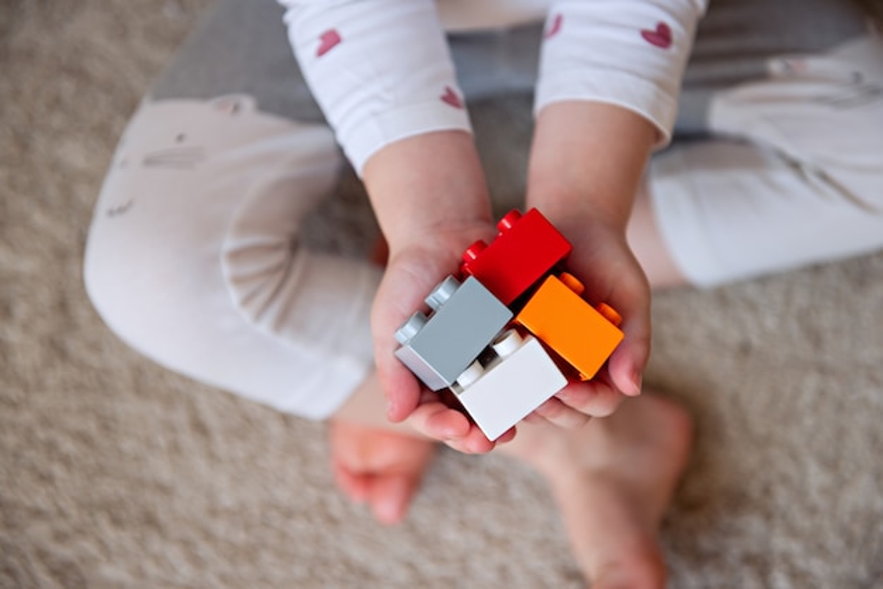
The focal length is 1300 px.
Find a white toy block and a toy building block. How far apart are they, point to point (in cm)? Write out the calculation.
White toy block: pixel (508, 383), depth ~ 38.0 cm
Toy building block: pixel (450, 331), depth ~ 37.9 cm
Difference across the image ~ 2.3 cm
Depth difference = 38.0 - 37.9 = 0.1 cm
Total distance = sqrt(difference across the image**2 + depth difference**2) = sqrt(2.3**2 + 0.1**2) = 2.3 cm
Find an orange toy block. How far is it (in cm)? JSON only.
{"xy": [571, 324], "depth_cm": 38.1}
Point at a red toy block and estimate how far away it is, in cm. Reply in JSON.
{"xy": [516, 255], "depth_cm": 39.0}
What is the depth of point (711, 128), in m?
0.563
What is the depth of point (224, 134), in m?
0.528
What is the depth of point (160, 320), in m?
0.504
